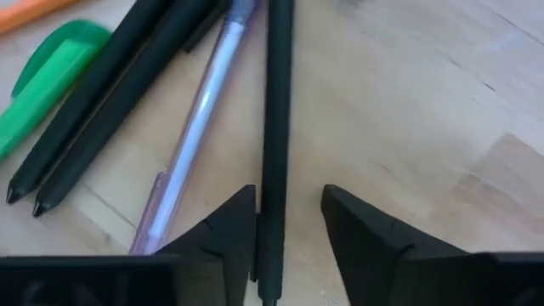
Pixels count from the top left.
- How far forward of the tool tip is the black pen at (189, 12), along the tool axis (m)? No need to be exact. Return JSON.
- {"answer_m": 0.01}
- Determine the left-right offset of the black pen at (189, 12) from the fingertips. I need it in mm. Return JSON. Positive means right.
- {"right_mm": -39}
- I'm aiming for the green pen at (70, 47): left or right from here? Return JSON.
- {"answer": "left"}
